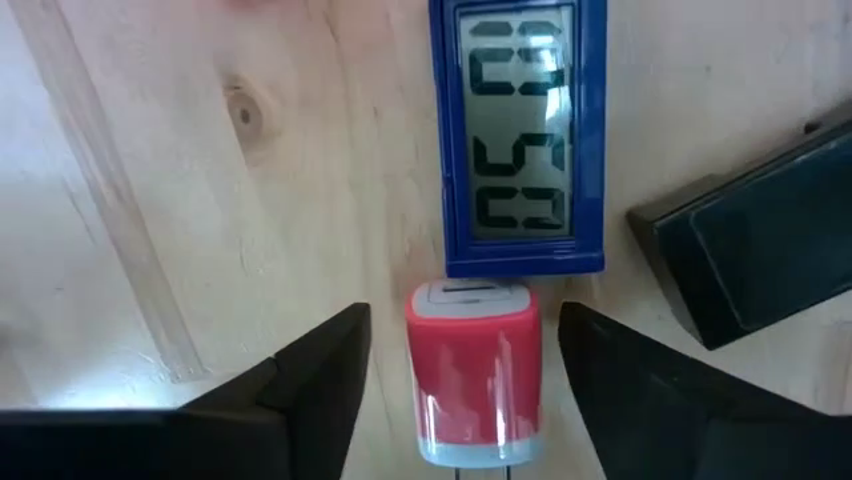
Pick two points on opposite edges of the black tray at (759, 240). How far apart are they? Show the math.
True size ≈ 3.3 cm
Edges: (742, 169), (810, 305)
Size in pixels = sqrt((810 - 742)^2 + (305 - 169)^2) = 152 px
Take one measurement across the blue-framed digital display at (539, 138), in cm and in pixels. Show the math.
True size ≈ 3.4 cm
Edges: (441, 138), (605, 138)
Size in pixels = 605 - 441 = 164 px
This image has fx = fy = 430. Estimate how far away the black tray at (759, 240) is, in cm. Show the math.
Depth = focal length * true size / size in pixels = 430 * 3.3 / 152 = 9.3 cm
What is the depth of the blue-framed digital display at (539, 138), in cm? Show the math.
Depth = focal length * true size / size in pixels = 430 * 3.4 / 164 = 8.9 cm
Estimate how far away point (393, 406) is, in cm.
12.2
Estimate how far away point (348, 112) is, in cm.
10.3
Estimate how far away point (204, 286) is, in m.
0.117
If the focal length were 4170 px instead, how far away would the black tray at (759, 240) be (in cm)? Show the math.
Depth = focal length * true size / size in pixels = 4170 * 3.3 / 152 = 90.5 cm
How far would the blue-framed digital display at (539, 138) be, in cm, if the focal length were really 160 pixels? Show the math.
Depth = focal length * true size / size in pixels = 160 * 3.4 / 164 = 3.3 cm
